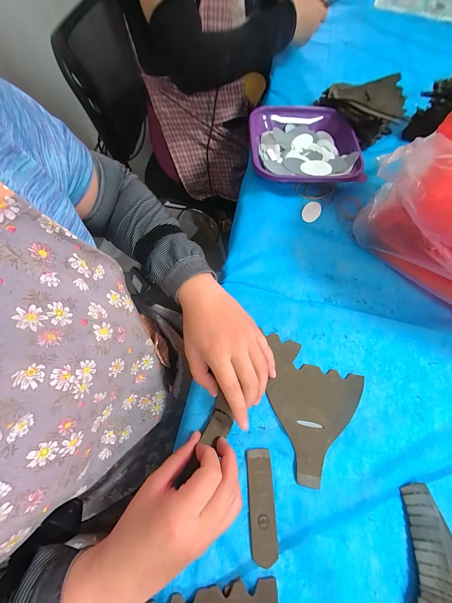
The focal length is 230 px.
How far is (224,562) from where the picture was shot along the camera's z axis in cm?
22.6

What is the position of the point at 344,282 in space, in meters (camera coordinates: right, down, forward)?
(0.176, -0.028, 0.348)

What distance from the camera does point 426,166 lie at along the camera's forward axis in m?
0.257

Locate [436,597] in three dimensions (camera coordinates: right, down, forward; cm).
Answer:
(19.0, 26.7, 21.2)

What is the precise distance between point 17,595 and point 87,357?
19.4 cm

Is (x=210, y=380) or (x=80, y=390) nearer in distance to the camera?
(x=80, y=390)

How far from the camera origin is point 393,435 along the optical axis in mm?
272

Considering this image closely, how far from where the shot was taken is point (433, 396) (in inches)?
11.36

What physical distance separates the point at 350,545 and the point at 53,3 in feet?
5.182

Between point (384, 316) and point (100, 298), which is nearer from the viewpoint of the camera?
point (100, 298)

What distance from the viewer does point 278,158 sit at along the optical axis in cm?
41.0

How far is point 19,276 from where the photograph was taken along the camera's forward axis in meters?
0.168

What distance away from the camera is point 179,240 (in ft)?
1.004

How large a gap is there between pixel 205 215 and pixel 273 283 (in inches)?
24.00

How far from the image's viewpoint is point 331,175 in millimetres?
393

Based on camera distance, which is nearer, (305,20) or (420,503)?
(420,503)

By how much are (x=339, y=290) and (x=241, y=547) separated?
12.51 inches

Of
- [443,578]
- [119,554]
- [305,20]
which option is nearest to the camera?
[119,554]

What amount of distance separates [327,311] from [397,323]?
98 millimetres

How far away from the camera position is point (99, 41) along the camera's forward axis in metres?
0.710

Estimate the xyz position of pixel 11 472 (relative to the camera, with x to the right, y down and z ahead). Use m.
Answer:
(-0.148, 0.118, 0.162)

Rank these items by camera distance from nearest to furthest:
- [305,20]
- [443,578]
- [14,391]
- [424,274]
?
1. [14,391]
2. [443,578]
3. [424,274]
4. [305,20]

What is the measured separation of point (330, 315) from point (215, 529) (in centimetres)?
26.5
